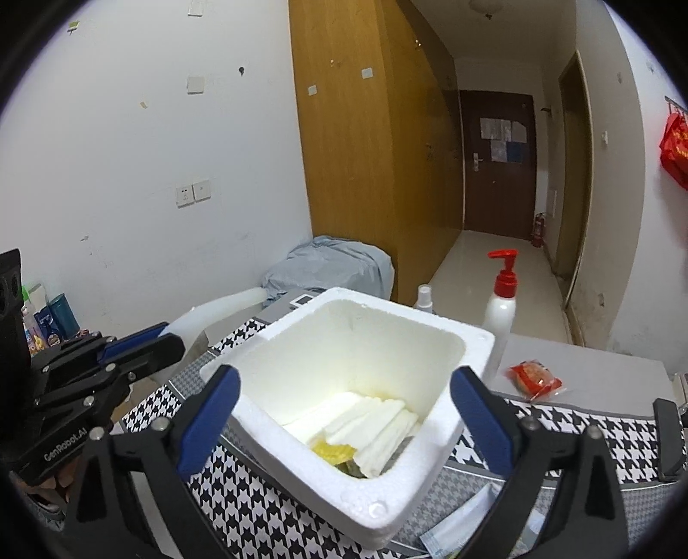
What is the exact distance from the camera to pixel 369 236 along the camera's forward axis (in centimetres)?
148.2

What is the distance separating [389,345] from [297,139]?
4.983ft

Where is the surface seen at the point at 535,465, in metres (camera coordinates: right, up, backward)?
(0.052, -0.047, -0.046)

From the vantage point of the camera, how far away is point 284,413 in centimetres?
25.5

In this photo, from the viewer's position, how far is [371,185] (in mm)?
1318

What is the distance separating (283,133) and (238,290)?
0.912 meters

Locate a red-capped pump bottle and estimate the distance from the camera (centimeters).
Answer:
(501, 301), 26.1 centimeters

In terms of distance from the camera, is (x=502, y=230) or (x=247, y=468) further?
(x=502, y=230)

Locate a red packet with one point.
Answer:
(535, 381)

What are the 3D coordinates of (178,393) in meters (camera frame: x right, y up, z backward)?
(-0.283, -0.172, -0.361)

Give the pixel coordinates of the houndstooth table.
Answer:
[241,512]

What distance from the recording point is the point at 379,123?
3.680 feet

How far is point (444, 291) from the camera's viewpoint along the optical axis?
2.054 meters

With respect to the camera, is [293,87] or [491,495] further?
[293,87]

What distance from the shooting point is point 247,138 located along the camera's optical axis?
1.100 metres

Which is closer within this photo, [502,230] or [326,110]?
[326,110]

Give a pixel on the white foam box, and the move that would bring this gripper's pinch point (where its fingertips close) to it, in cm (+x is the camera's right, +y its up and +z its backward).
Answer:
[275,340], offset (-6.1, -0.5, -9.4)

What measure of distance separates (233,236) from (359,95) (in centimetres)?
97.7

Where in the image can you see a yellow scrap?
[333, 450]

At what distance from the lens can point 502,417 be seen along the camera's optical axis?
69 millimetres

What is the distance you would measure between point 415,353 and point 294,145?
4.941 feet

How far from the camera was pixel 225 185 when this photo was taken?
1077mm
